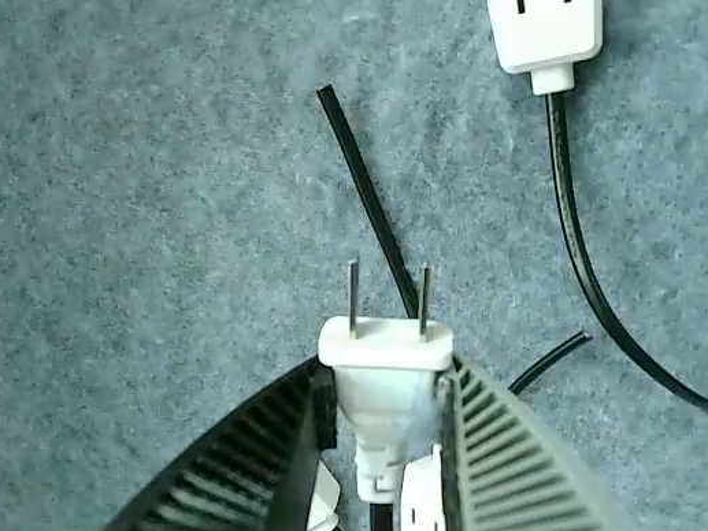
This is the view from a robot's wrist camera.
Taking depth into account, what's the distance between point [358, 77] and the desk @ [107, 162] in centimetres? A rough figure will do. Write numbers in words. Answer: ten centimetres
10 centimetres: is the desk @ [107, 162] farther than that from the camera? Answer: yes
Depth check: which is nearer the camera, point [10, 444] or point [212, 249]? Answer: point [212, 249]
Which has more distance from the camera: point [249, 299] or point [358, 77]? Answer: point [249, 299]
